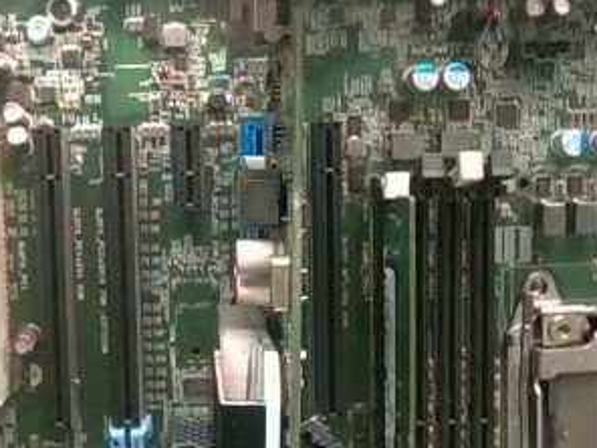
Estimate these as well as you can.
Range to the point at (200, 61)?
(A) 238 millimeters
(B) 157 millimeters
A
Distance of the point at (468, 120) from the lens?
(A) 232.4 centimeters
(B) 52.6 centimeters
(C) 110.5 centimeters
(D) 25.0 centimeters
D
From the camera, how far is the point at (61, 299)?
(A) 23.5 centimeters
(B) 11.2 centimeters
A
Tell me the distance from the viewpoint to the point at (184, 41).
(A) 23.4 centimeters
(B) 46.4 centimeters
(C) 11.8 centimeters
A
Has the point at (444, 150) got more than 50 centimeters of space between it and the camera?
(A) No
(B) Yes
A
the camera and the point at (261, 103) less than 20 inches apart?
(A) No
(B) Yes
B
